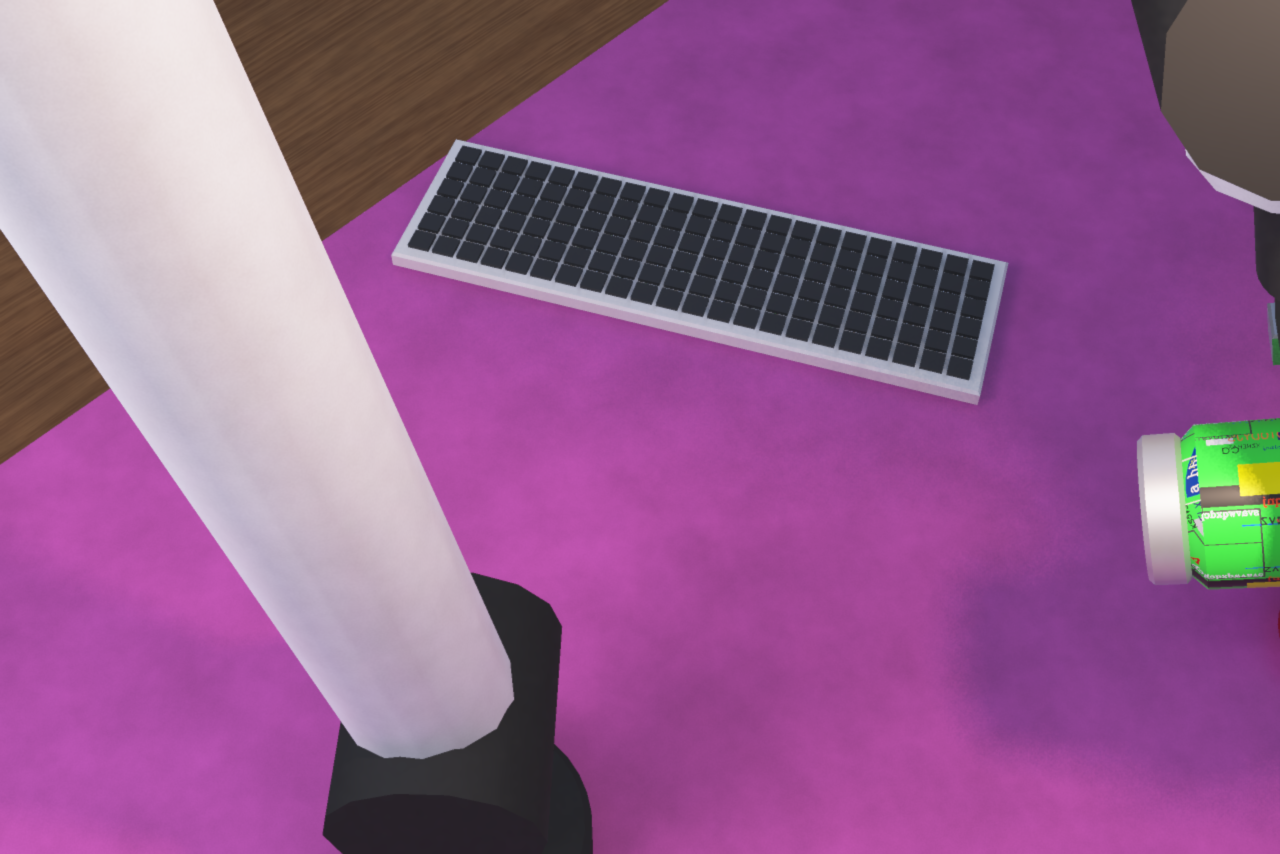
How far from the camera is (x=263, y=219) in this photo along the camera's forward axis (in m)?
0.408

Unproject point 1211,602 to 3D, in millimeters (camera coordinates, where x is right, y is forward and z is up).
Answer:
(359, 924, -110)

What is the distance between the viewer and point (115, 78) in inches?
13.73

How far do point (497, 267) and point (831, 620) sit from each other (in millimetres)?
359

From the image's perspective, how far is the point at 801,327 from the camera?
1034 millimetres

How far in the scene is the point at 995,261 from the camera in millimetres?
1078

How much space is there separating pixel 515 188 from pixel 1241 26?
2.739 ft

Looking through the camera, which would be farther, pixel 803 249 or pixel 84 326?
pixel 803 249

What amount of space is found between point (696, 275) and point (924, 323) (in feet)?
0.544

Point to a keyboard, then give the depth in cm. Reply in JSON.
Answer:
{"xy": [710, 269], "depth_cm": 106.6}

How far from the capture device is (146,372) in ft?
1.391

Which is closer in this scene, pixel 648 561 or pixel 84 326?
pixel 84 326

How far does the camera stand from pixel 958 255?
3.547 feet

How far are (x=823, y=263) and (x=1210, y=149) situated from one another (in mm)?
728

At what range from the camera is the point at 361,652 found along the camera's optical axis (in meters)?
0.557

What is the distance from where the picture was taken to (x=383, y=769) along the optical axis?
2.079 feet

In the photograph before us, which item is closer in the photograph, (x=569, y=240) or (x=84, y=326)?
(x=84, y=326)

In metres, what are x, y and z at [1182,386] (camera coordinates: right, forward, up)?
(0.379, 1.028, 0.028)
